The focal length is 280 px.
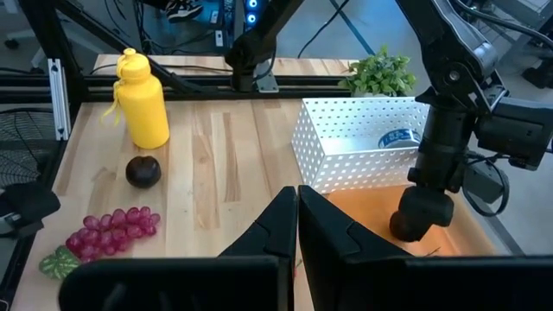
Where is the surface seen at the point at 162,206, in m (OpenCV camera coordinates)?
(-0.194, 0.091, 0.481)

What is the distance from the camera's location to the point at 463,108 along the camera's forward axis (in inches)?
13.53

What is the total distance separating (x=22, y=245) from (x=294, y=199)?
0.506 meters

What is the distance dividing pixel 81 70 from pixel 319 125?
50.9 cm

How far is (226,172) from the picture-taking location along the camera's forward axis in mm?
548

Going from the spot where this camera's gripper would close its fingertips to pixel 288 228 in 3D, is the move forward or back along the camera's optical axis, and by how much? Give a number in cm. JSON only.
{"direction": "back", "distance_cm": 3.8}

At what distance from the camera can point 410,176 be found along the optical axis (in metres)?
0.416

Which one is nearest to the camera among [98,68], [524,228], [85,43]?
[98,68]

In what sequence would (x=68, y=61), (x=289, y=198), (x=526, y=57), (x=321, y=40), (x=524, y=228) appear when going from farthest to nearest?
(x=526, y=57)
(x=321, y=40)
(x=524, y=228)
(x=68, y=61)
(x=289, y=198)

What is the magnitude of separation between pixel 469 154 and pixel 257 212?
33.9 centimetres

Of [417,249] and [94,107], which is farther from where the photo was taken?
[94,107]

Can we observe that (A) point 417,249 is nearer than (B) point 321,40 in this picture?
Yes

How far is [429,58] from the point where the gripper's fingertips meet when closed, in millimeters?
327

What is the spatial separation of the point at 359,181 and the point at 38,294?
0.523 m

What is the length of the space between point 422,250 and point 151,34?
7.151ft

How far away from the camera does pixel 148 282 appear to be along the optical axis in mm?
34

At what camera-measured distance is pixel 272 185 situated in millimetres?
544

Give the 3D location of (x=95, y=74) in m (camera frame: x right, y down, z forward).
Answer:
(-0.411, -0.181, 0.638)

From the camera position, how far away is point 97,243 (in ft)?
1.275

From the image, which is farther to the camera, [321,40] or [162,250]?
[321,40]

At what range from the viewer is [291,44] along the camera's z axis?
2.585 m

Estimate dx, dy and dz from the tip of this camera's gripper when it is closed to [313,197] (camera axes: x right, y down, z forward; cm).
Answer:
(0.2, -0.4, -1.5)

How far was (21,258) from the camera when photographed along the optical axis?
15.63 inches

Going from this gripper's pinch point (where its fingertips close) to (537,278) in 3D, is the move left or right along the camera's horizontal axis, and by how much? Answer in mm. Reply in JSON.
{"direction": "right", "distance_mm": 22}

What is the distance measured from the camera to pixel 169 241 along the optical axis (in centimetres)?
44.6

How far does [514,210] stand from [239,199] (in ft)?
6.643

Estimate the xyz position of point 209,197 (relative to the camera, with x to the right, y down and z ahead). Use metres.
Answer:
(-0.118, 0.079, 0.507)
